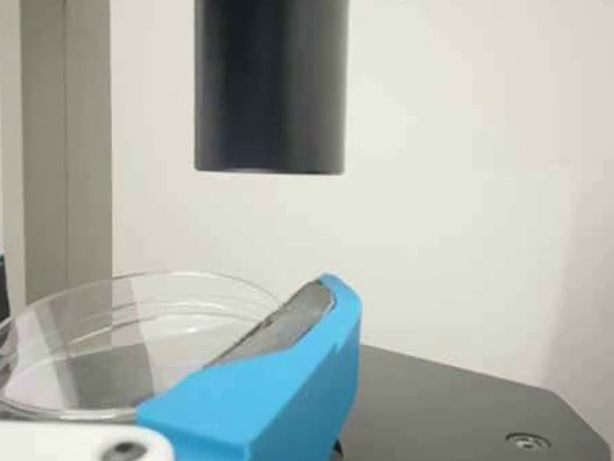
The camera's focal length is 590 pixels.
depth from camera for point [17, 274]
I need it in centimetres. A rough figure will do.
26
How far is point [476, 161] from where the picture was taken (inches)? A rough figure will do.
15
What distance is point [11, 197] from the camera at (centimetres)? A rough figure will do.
25
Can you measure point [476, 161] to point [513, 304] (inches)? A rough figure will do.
4
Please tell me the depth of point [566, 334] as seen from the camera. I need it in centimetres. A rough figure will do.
36
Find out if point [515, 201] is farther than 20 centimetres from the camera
yep
